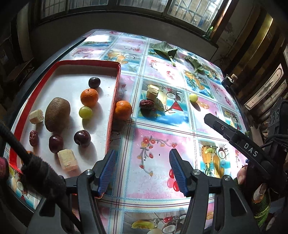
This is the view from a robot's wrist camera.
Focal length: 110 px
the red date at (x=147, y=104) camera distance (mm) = 216
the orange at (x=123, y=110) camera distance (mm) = 180
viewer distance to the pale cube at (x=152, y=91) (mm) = 226
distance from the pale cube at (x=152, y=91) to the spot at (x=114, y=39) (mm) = 376
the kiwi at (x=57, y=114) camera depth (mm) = 142
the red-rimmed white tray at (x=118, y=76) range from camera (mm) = 238
